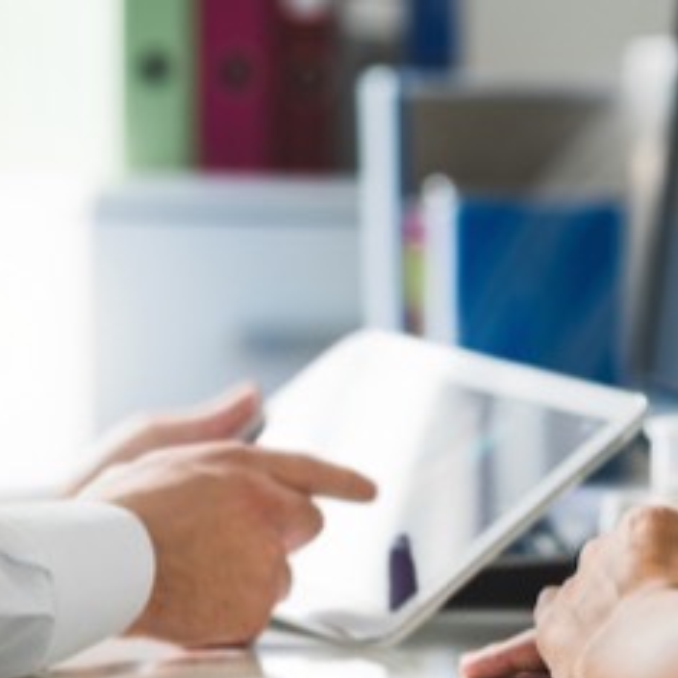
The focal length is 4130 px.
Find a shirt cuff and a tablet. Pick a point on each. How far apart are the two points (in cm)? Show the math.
Shirt cuff: pixel (87, 566), depth ≈ 204.6 cm
Tablet: pixel (428, 471), depth ≈ 221.6 cm
Difference across the image ≈ 17.4 cm
Depth difference = 221.6 − 204.6 = 17.0 cm
Distance = √(difference across the image² + depth difference²) = √(17.4² + 17.0²) = 24.3 cm
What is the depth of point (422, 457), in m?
2.226
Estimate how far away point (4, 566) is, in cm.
200.5
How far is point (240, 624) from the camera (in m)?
2.139
